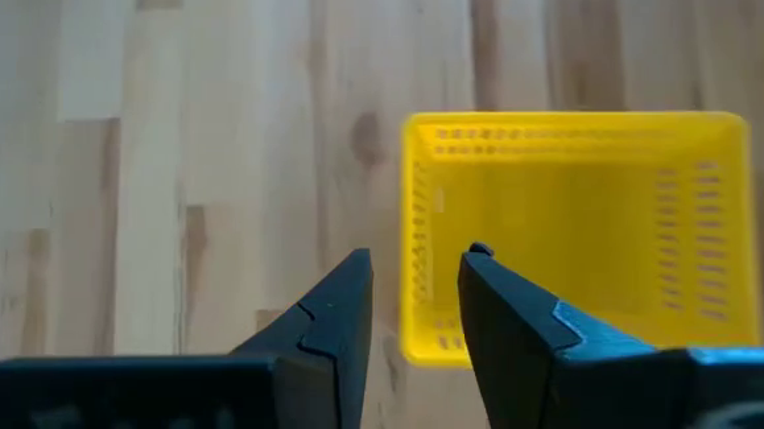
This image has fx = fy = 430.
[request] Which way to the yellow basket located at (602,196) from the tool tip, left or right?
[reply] right
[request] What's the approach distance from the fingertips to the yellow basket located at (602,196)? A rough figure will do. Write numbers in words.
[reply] thirteen centimetres
